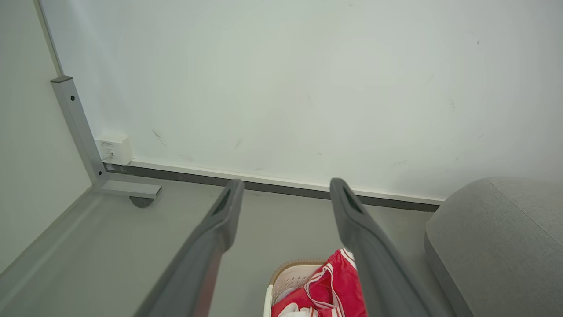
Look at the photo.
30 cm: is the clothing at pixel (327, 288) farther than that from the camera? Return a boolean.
true
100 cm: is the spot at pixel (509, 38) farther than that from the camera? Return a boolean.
false
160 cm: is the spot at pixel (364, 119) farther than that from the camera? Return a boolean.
false
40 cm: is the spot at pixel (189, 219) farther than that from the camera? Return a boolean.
true
